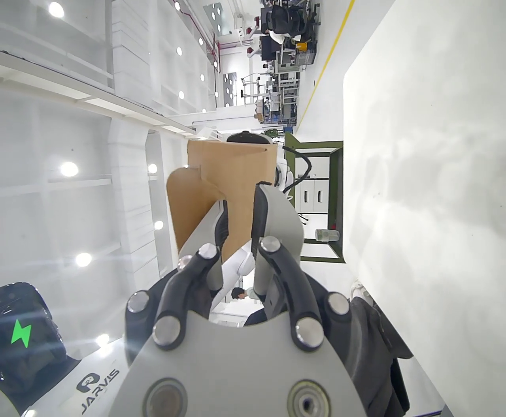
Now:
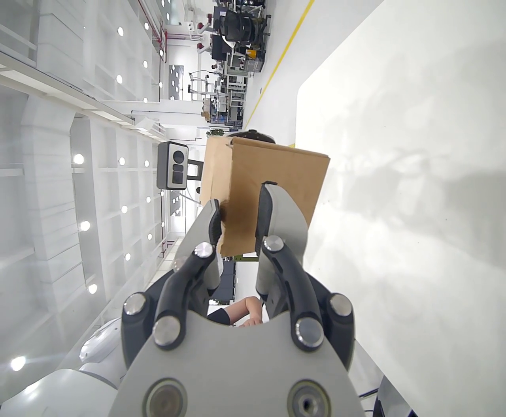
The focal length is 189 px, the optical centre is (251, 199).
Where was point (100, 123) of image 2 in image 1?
[168, 136]
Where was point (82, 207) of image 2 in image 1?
[156, 209]
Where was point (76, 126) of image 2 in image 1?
[150, 141]
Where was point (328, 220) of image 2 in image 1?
[374, 213]
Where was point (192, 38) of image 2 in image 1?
[243, 44]
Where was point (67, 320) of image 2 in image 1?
hidden
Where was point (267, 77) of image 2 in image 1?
[320, 68]
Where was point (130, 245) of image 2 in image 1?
hidden
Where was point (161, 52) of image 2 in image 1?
[215, 63]
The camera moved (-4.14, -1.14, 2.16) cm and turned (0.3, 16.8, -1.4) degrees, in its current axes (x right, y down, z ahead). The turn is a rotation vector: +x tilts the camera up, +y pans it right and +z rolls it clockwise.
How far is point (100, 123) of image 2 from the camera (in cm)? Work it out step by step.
Match in image 1: (168, 136)
Lens distortion: too large to triangulate
Depth by eye ≈ 389.1 cm
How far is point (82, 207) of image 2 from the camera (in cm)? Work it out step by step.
Match in image 1: (156, 209)
Lens distortion: too large to triangulate
Depth by eye ≈ 379.2 cm
